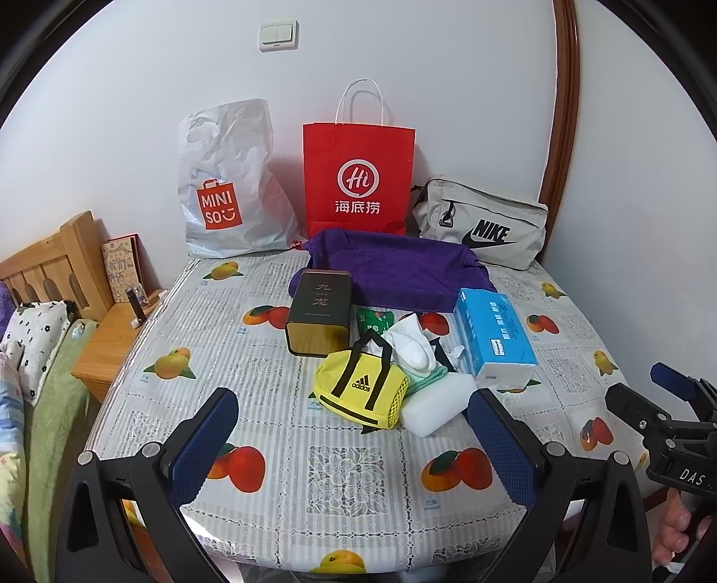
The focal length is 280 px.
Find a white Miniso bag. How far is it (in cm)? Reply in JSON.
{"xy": [228, 188], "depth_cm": 43.1}
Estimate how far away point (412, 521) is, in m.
0.207
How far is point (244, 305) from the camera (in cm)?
44.1
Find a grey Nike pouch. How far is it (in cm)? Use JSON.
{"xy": [484, 224], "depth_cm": 56.0}
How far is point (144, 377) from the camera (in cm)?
30.3
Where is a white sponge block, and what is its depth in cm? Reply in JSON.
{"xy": [436, 403], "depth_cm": 26.7}
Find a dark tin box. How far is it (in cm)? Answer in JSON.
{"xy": [320, 309], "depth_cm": 34.7}
